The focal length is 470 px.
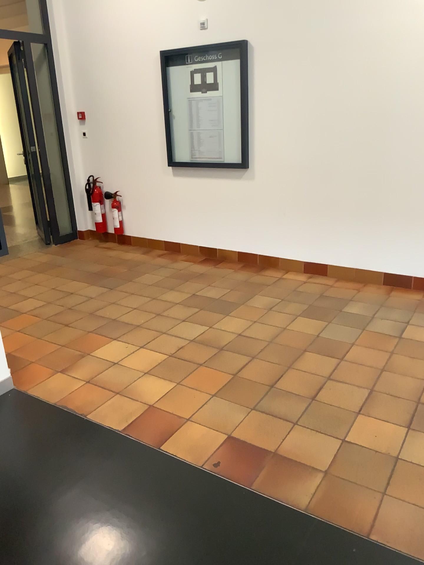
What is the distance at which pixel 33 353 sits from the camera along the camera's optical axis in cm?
319

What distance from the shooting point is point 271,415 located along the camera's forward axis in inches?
97.1

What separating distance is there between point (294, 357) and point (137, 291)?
1739 millimetres

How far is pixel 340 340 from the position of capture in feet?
10.7

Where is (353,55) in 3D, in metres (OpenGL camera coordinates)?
(1.15, 1.79, -3.80)

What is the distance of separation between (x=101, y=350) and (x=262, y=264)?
2130mm

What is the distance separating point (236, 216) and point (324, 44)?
176cm

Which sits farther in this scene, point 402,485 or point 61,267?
point 61,267

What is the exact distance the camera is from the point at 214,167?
4816 millimetres

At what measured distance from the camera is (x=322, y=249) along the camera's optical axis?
4.48 m

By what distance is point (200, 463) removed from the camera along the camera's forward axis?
2143 mm

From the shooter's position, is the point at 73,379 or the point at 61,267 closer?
the point at 73,379

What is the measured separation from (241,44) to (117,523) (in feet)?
13.1

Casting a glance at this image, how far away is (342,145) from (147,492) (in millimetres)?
3231

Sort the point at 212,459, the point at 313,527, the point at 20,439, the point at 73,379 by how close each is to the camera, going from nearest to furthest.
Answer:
the point at 313,527 < the point at 212,459 < the point at 20,439 < the point at 73,379

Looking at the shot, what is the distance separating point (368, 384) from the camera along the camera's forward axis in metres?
2.71

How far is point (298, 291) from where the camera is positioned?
4.13 meters

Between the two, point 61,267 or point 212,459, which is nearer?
point 212,459

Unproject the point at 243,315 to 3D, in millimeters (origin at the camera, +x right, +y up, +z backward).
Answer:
(250, -309, -3697)

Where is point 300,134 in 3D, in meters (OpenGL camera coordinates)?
(0.80, 1.28, -4.23)

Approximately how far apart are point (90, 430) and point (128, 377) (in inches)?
20.5

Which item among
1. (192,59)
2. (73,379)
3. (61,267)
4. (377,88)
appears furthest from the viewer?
(61,267)

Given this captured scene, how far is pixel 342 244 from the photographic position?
4359 mm
